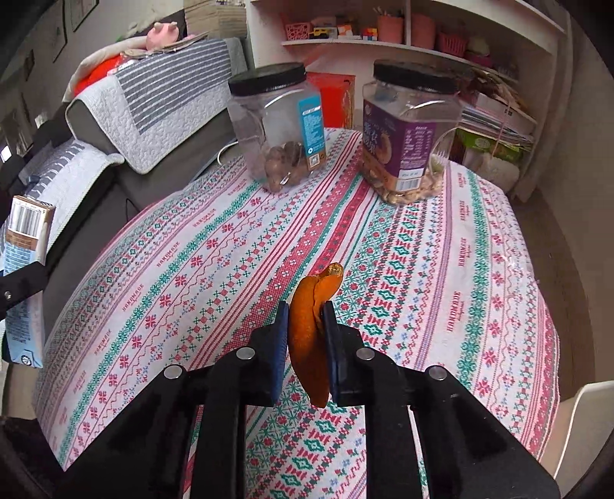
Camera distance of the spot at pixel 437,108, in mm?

177 millimeters

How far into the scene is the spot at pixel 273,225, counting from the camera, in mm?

268 millimeters

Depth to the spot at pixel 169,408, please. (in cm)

4.7 centimeters

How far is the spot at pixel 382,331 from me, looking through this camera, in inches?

7.3 inches

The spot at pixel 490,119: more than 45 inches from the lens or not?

No

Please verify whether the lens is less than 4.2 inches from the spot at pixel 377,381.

Yes

